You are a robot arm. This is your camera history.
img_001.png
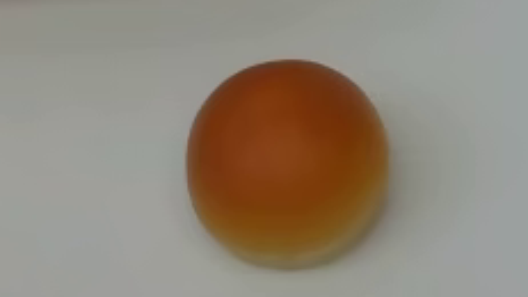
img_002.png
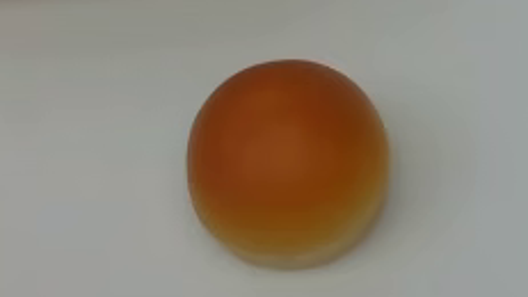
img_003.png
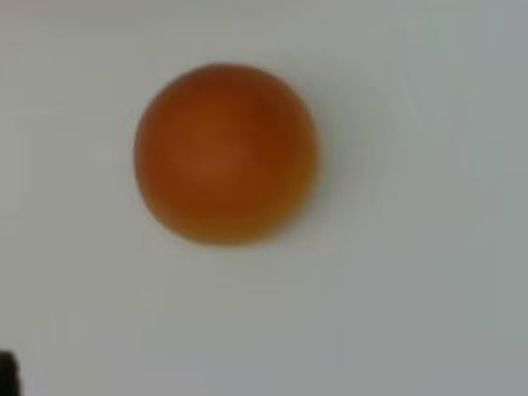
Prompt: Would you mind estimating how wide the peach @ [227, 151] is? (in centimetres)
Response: 6.4cm.

